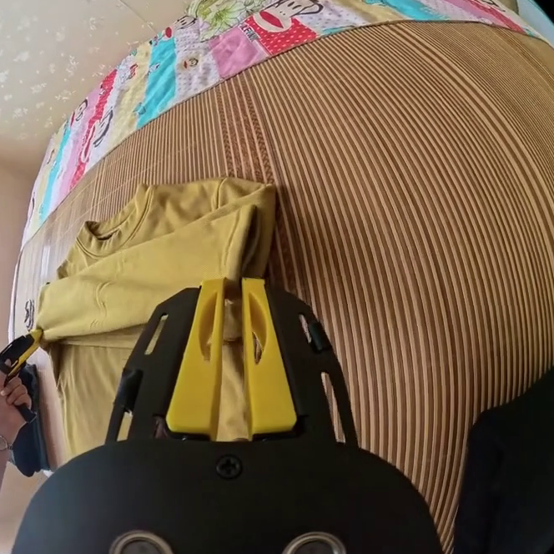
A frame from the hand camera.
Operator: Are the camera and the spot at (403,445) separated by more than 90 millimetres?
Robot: Yes
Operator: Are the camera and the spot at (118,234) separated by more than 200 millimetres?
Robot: Yes
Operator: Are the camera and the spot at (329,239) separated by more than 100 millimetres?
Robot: Yes
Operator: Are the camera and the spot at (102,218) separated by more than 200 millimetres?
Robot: Yes
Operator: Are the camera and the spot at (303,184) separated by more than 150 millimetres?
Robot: Yes
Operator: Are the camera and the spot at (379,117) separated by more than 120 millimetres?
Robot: Yes
